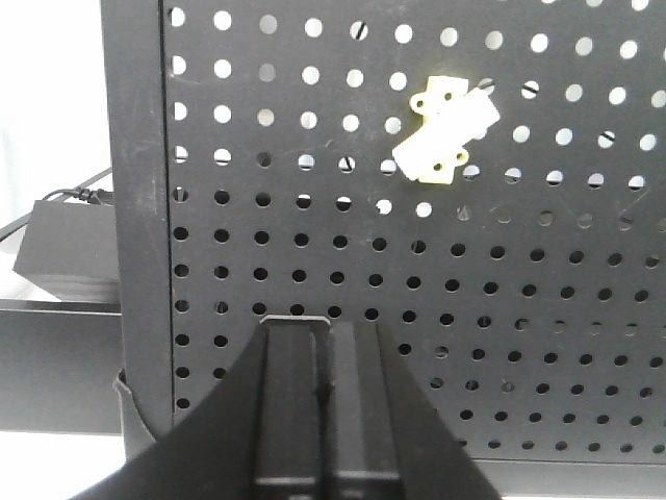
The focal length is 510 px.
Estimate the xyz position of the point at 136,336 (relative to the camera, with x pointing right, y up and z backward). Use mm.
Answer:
(-76, -45, -213)

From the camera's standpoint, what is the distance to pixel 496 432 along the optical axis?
23.2 cm

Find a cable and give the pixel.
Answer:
[82, 193]

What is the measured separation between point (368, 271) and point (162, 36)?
0.114 meters

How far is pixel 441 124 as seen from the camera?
0.565 ft

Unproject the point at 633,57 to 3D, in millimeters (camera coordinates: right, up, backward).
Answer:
(109, 59, -180)

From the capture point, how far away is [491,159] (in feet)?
0.624

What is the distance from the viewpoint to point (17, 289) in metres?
0.257

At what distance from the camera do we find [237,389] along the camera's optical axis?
0.085 metres

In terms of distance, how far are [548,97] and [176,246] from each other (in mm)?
148

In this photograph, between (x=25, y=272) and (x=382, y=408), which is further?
(x=25, y=272)

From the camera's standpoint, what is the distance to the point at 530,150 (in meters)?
0.189

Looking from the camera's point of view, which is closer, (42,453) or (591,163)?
(591,163)

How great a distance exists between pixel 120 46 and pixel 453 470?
16.8 cm

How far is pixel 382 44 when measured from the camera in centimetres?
17.8

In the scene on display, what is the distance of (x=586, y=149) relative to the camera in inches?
7.46

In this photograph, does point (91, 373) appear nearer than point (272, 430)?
No
